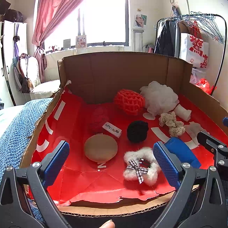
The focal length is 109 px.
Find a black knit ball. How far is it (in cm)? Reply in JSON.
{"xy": [137, 131], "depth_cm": 16.6}
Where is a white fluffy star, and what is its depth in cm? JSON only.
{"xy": [140, 164], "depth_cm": 13.0}
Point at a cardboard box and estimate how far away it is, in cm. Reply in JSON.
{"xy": [122, 73], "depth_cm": 25.7}
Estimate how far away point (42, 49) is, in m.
1.44
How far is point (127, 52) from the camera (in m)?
0.23
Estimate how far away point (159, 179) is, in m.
0.12
